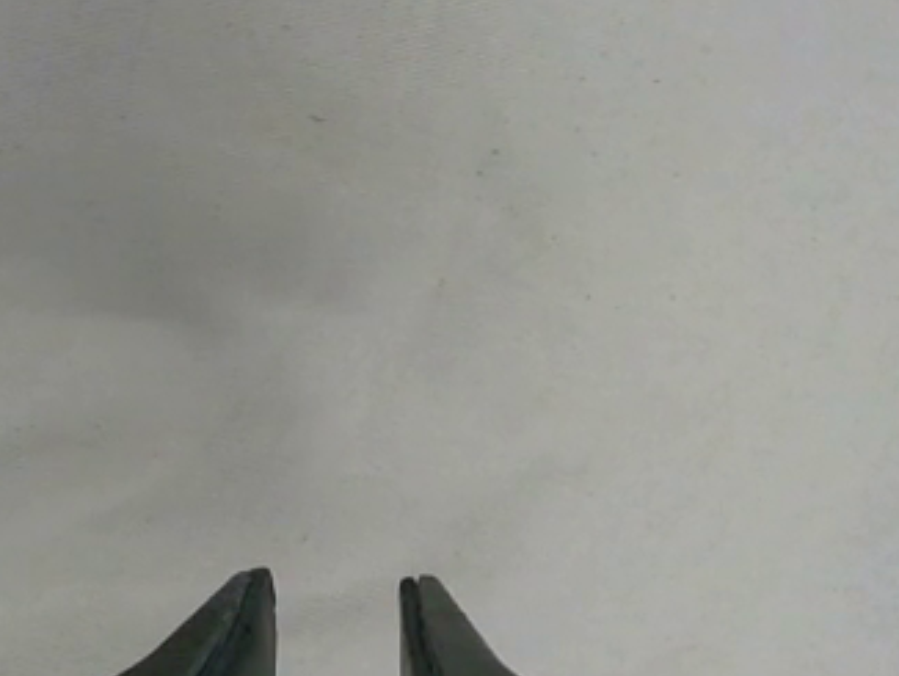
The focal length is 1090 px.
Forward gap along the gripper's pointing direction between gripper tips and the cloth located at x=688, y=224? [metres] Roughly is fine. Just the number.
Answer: 0.08
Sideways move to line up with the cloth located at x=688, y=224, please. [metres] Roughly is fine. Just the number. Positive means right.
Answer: +0.06
